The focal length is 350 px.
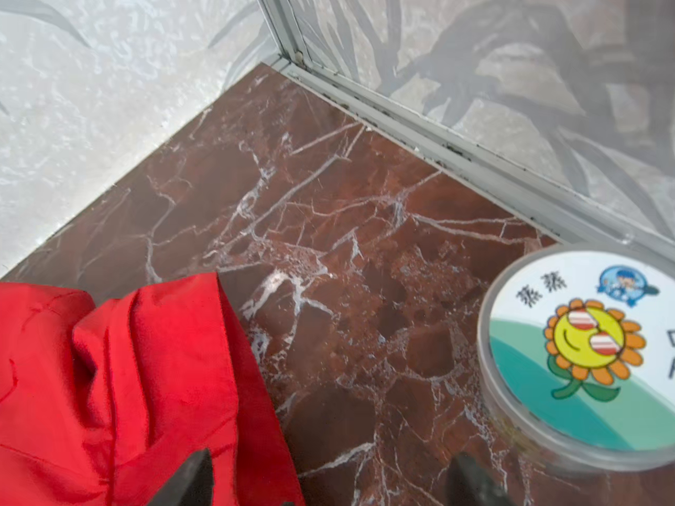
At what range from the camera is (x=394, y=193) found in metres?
0.326

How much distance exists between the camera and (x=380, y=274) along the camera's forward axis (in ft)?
0.944

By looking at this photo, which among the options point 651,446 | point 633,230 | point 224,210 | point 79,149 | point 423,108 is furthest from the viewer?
point 79,149

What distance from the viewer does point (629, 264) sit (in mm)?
152

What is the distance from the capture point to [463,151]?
1.255 ft

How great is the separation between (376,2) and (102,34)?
34.7cm

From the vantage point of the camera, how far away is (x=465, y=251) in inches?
10.80

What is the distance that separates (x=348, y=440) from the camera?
232 mm

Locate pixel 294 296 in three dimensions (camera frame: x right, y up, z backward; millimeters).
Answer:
(-38, -36, -304)

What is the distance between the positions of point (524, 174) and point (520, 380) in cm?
25.2

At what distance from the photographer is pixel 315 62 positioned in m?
0.573

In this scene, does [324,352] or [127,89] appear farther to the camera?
[127,89]

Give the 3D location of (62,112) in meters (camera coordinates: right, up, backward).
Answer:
(-0.366, 0.175, -0.462)

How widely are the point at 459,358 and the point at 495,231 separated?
9.8 cm

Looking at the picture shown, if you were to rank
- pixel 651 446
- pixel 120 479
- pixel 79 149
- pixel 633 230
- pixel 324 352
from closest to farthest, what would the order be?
1. pixel 651 446
2. pixel 120 479
3. pixel 324 352
4. pixel 633 230
5. pixel 79 149

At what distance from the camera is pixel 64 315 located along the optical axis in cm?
26.3

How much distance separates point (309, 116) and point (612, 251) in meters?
0.346

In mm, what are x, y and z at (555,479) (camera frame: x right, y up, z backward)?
(117, -114, -189)

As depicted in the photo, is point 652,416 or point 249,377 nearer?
point 652,416

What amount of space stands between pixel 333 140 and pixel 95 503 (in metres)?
0.346

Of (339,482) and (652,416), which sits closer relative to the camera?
(652,416)

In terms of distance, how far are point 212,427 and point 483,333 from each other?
0.169 metres

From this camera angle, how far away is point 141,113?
20.34 inches
